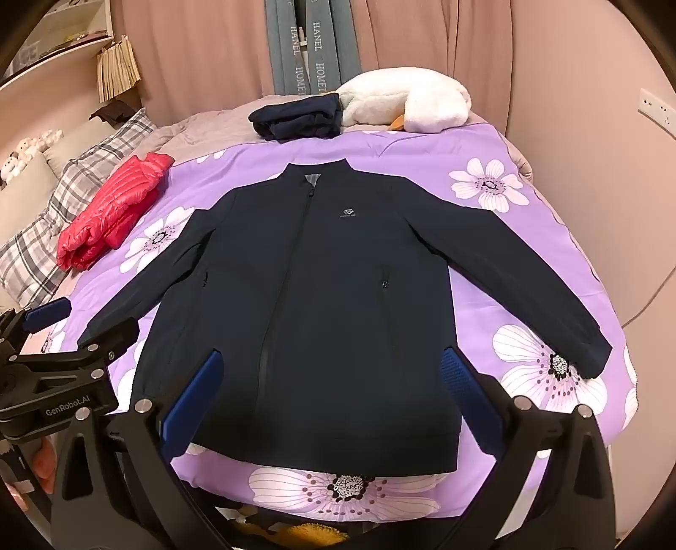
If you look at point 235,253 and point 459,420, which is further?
point 235,253

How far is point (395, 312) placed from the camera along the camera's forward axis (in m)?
0.365

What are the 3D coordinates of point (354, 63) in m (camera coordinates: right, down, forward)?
(0.104, -1.130, 1.044)

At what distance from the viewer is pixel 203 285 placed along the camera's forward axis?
44.4 cm

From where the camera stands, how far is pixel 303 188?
2.075 ft

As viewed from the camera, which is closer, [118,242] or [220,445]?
[220,445]

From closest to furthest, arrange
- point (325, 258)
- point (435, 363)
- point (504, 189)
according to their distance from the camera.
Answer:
point (435, 363) < point (325, 258) < point (504, 189)

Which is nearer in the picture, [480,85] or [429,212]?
[429,212]

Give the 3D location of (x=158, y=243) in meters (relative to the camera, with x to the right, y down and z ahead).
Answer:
(-0.485, -0.089, 0.594)

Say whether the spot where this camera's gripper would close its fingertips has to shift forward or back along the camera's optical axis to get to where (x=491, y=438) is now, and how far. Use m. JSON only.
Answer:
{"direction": "back", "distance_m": 0.067}

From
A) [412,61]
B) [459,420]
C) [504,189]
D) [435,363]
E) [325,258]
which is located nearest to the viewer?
[459,420]

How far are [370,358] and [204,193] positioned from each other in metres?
0.713

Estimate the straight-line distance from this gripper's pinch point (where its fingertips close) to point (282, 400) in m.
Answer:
0.216

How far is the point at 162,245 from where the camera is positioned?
58.6 centimetres

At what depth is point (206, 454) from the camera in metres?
0.255

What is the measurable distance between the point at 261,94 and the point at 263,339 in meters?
1.443

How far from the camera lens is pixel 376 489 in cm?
21.9

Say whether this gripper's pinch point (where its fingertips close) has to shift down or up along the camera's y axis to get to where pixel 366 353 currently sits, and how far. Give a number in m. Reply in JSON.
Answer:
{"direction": "down", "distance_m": 0.064}

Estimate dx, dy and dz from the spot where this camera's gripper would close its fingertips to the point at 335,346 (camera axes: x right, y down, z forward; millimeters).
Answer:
(0, 56, 205)

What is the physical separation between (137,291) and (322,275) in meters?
0.406

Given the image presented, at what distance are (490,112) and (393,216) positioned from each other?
131.3 cm

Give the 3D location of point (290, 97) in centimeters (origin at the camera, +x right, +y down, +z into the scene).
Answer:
(-23.6, -94.1, 113.0)

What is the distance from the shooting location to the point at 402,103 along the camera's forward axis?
690mm

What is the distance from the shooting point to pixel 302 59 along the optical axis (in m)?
1.049

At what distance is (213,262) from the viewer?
18.72 inches

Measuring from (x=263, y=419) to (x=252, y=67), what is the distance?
5.196 feet

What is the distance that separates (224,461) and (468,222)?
56.4 centimetres
